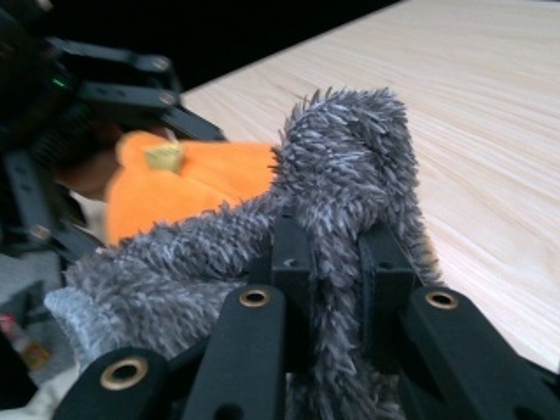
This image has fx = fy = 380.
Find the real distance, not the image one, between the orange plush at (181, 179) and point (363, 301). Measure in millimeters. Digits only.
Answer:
83
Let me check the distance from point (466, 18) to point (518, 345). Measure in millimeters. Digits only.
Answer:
463
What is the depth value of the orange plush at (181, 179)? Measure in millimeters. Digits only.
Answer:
136
